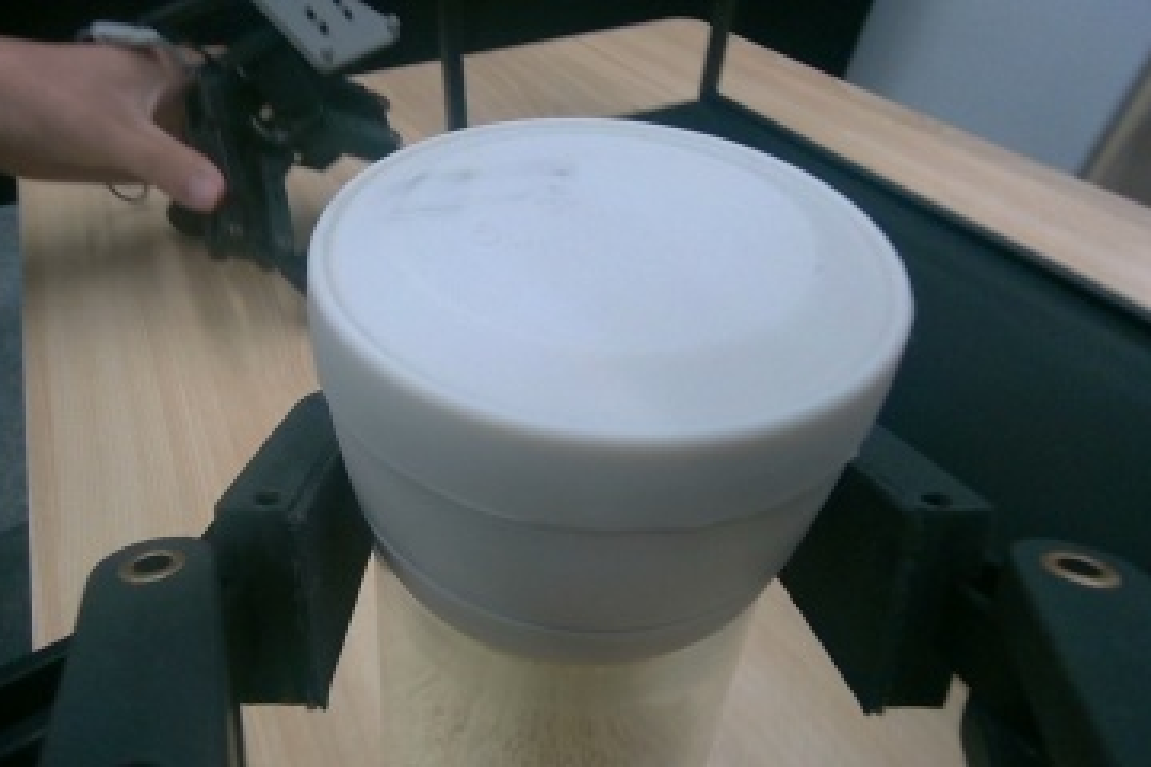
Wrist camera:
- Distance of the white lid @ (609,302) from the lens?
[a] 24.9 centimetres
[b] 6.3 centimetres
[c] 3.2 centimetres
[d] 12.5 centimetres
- [b] 6.3 centimetres
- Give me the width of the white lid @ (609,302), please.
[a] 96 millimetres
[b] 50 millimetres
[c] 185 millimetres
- [b] 50 millimetres
